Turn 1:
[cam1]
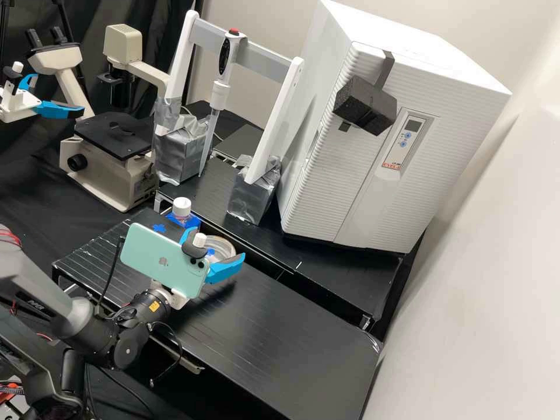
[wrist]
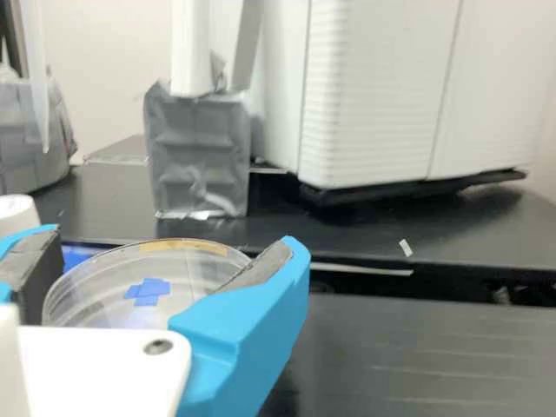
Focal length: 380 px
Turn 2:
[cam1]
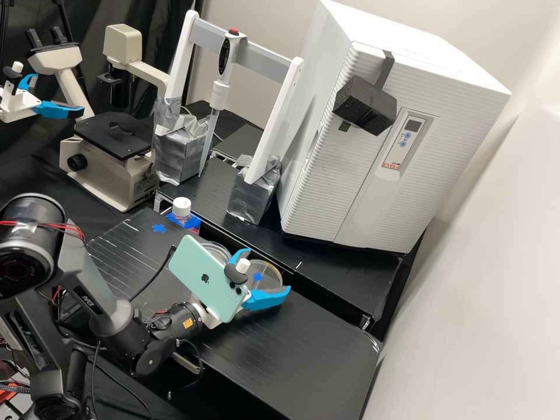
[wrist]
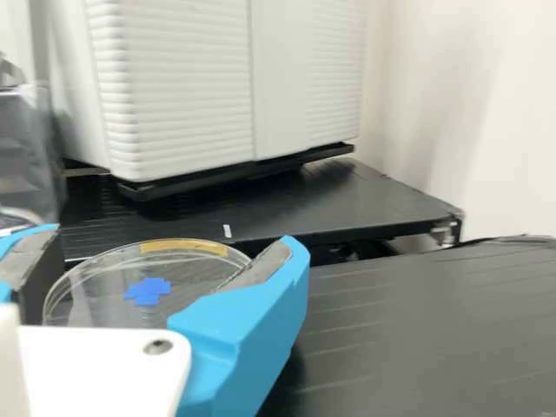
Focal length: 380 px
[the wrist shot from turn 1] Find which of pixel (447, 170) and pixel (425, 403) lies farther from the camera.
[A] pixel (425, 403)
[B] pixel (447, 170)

B

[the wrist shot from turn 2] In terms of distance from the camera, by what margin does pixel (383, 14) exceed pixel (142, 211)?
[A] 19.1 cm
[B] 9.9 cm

B

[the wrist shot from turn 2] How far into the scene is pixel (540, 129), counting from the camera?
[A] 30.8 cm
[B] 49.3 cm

A

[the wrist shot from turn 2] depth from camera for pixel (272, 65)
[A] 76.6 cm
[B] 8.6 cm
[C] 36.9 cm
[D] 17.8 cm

C

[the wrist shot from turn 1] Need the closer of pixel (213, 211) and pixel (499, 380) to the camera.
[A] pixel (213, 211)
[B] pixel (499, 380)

B

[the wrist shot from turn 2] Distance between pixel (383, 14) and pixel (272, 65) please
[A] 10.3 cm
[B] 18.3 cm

B

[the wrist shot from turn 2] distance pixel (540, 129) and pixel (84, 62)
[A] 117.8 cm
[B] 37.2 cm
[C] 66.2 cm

B

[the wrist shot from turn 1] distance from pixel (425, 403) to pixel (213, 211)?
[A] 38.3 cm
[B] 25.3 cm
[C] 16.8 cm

B

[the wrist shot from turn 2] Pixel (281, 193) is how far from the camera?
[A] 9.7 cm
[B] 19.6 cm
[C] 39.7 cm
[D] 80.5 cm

C

